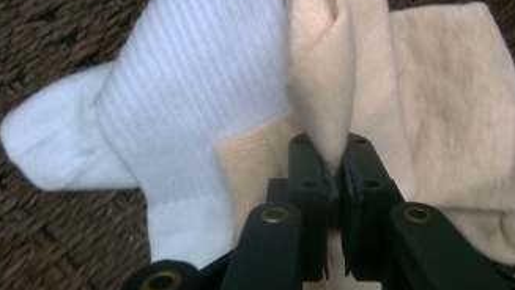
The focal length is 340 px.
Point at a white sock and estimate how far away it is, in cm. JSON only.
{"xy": [192, 85], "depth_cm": 10.8}
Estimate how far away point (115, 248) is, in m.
0.126
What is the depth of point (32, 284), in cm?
11.9
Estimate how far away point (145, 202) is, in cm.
13.0
